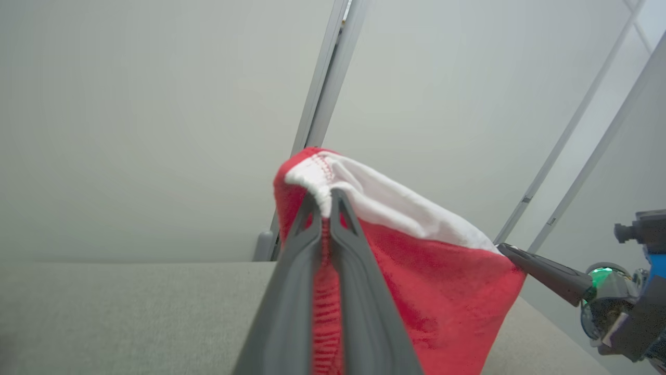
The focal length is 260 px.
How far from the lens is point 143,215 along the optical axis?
559 millimetres

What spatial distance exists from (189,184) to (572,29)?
118.1 cm

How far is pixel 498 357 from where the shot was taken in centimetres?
37.1

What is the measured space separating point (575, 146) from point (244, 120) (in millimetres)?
1185

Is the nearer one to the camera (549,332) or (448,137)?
(549,332)

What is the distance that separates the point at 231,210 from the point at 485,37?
0.801 meters

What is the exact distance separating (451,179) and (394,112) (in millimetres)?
354

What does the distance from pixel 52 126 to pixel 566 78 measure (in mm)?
1384

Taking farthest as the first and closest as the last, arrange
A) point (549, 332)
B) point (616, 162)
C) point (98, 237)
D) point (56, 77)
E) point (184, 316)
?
point (616, 162) > point (98, 237) > point (549, 332) > point (56, 77) > point (184, 316)

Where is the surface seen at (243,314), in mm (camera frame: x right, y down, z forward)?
(-107, 162, 304)

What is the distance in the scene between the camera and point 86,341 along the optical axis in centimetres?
22.1

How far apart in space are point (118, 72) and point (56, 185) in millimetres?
262

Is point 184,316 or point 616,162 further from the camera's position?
point 616,162

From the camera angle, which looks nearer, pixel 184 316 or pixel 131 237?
pixel 184 316

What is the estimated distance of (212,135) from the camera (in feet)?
1.765

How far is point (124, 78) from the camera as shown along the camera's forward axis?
0.442 m

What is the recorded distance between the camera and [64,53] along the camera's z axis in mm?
395

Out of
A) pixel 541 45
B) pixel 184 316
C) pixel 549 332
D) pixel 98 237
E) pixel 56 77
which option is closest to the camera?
pixel 184 316

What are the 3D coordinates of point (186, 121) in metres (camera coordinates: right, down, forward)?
(-0.296, -0.120, 0.509)

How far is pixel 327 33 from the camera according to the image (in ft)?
1.740

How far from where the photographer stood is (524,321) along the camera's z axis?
0.483 m

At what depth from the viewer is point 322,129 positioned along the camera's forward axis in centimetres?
62.7

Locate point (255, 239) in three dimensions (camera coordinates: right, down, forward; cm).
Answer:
(-21.0, 16.1, 69.4)
